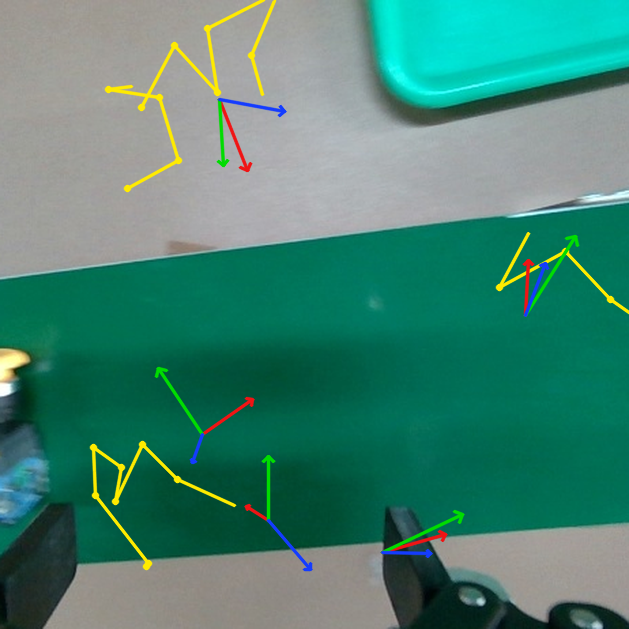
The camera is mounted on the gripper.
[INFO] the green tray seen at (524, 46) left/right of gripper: right
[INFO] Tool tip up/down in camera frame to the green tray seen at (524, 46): up
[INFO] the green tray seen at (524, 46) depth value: 28 centimeters
